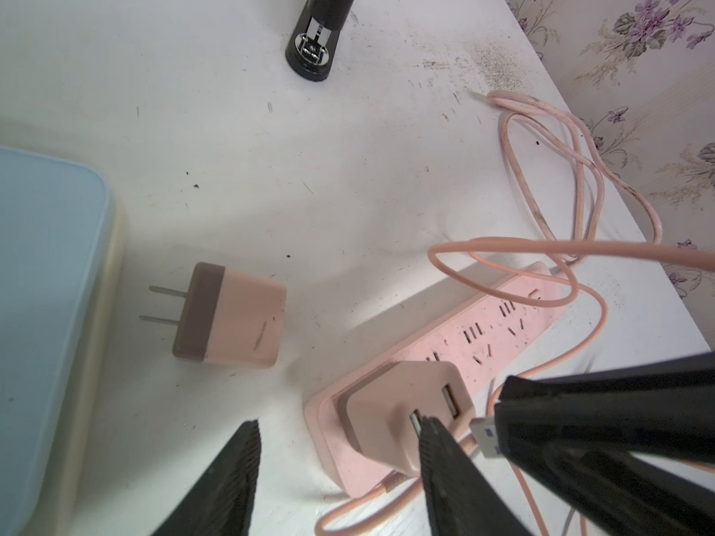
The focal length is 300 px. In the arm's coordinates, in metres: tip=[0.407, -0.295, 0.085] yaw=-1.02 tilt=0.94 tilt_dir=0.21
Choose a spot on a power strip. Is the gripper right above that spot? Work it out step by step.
Power strip: pixel (452, 343)
Going straight down, the gripper lands at: (285, 421)
Offset right in the image ≈ 0.095 m
Offset up in the image ≈ 0.039 m
Image right, in the arm's axes = (cos(yaw), sin(yaw)) = (cos(-1.02), sin(-1.02)) = (0.523, -0.852)
Image up, in the arm's axes = (-sin(yaw), cos(yaw)) = (0.852, 0.523)
Move = offset right × image right + offset up × image up = 0.095 × (0.523, -0.852) + 0.039 × (0.852, 0.523) = (0.083, -0.061) m
New position = tip + move = (0.407, -0.295) + (0.083, -0.061) = (0.490, -0.356) m
Length of the move = √(0.083² + (-0.061)²) = 0.103 m
Lined up (within 0.02 m)? 0.103 ≥ 0.02, so no
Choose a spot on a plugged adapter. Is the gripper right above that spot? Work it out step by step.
Plugged adapter: pixel (387, 418)
Going straight down, the gripper lands at: (285, 421)
Offset right in the image ≈ 0.020 m
Offset up in the image ≈ 0.003 m
Image right, in the arm's axes = (cos(yaw), sin(yaw)) = (cos(-1.02), sin(-1.02)) = (0.523, -0.852)
Image up, in the arm's axes = (-sin(yaw), cos(yaw)) = (0.852, 0.523)
Move = offset right × image right + offset up × image up = 0.020 × (0.523, -0.852) + 0.003 × (0.852, 0.523) = (0.013, -0.015) m
New position = tip + move = (0.407, -0.295) + (0.013, -0.015) = (0.420, -0.310) m
Length of the move = √(0.013² + (-0.015)²) = 0.01985 m
Lined up (within 0.02 m)? 0.01985 < 0.02, so yes
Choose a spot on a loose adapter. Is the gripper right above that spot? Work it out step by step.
Loose adapter: pixel (235, 320)
Going straight down, the gripper lands at: (285, 421)
Offset right in the image ≈ -0.034 m
Offset up in the image ≈ 0.041 m
Image right, in the arm's axes = (cos(yaw), sin(yaw)) = (cos(-1.02), sin(-1.02)) = (0.523, -0.852)
Image up, in the arm's axes = (-sin(yaw), cos(yaw)) = (0.852, 0.523)
Move = offset right × image right + offset up × image up = -0.034 × (0.523, -0.852) + 0.041 × (0.852, 0.523) = (0.017, 0.050) m
New position = tip + move = (0.407, -0.295) + (0.017, 0.050) = (0.424, -0.245) m
Length of the move = √(0.017² + 0.050²) = 0.053 m
Lined up (within 0.02 m)? 0.053 ≥ 0.02, so no
